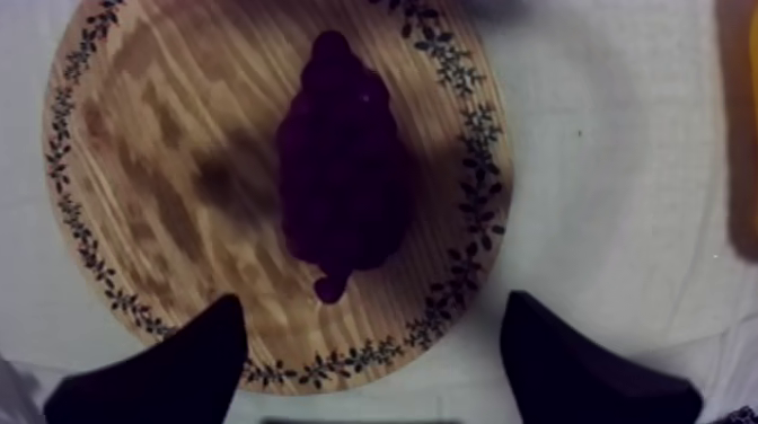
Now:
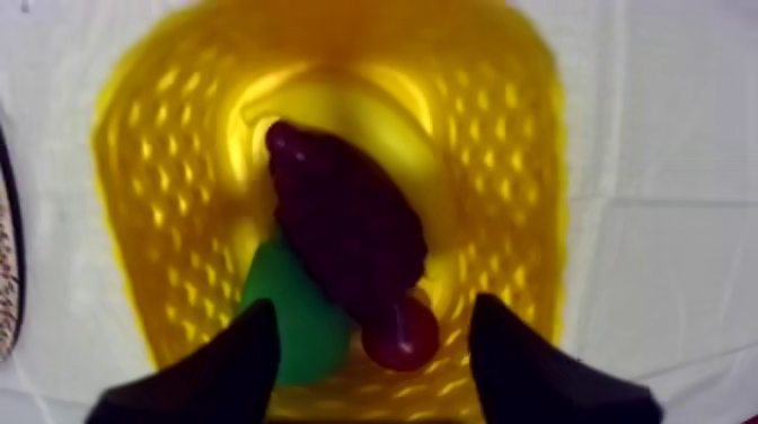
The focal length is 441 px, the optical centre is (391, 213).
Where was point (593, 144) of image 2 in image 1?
out of view
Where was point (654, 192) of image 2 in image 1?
out of view
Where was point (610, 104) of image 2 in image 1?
out of view
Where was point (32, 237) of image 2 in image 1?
[523, 182]
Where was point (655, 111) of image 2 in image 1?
out of view
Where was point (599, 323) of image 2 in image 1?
out of view
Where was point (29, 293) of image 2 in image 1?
[501, 260]
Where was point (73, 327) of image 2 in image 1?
[565, 287]
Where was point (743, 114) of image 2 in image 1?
out of view
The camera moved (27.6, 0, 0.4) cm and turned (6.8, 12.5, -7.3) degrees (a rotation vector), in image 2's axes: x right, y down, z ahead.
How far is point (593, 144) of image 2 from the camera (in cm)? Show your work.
Same point in image 1: out of view, so can't triangulate
Depth ≈ 26.5 cm
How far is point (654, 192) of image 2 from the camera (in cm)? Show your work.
Same point in image 1: out of view, so can't triangulate
Depth ≈ 28.0 cm
